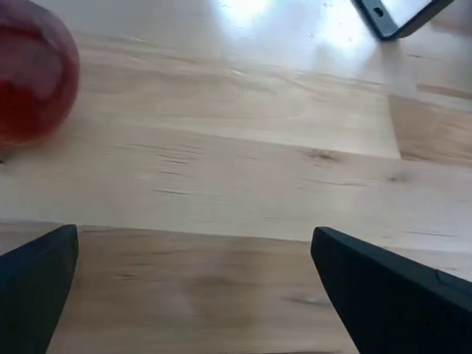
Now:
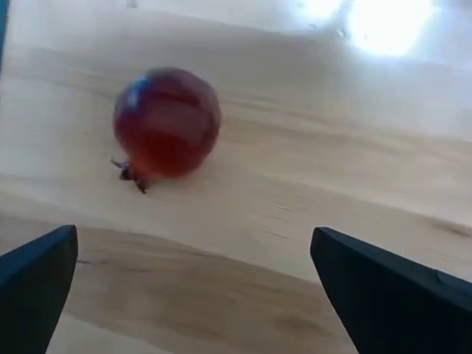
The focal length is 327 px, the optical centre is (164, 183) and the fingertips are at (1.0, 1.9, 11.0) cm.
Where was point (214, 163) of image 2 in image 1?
[82, 120]
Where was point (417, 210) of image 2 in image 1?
[295, 144]
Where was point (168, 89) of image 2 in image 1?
out of view
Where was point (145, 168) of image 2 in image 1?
out of view
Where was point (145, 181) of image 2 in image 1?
out of view
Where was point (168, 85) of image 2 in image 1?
out of view
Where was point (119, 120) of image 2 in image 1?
out of view
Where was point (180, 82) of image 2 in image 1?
[11, 8]
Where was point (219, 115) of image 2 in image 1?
[75, 52]
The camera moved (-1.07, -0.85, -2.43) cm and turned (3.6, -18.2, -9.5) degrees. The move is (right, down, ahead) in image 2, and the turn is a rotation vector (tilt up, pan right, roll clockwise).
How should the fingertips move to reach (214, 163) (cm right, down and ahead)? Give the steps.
Match in image 1: (82, 120)
Lens distortion: small
Without the rotation = (82, 120) rotated by (-3.6, 18.2, 9.5) degrees = (197, 139)
Shift in y = 139 - 163 = -24 px
Pixels from centre = 139 - 183 = -44 px
Depth = (focal length · move down - pixels from centre · move ahead) / shift = (327 · (-0.85) - (-44) · (-2.43)) / (-24) = (-277.95 - 106.92) / (-24) = -384.87 / (-24) = 16.0 cm
Right of the camera = (x - centre x) · depth / focal length = (214 - 164) · 16.0 / 327 = 2.4 cm
Down from the camera = (y - centre y) · depth / focal length = (163 - 183) · 16.0 / 327 = -1.0 cm
Offset = (right, down, depth) - fingertips = (2.4, -1.0, 16.0) - (1.0, 1.9, 11.0) = (1.4, -2.9, 5.0) cm
Would closing now pinch that exact spot? no
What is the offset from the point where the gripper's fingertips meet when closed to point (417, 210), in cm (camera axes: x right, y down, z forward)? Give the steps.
Match in image 1: (295, 144)
Lens distortion: small, but there's too little parallax to triangulate reliably
Estimated depth ≈ 15.3 cm
Right of the camera ≈ 12.0 cm
Down from the camera ≈ 1.3 cm
Offset = (right, down, depth) - fingertips = (12.0, 1.3, 15.3) - (1.0, 1.9, 11.0) = (11.0, -0.6, 4.3) cm
Would closing now pinch that exact spot? no
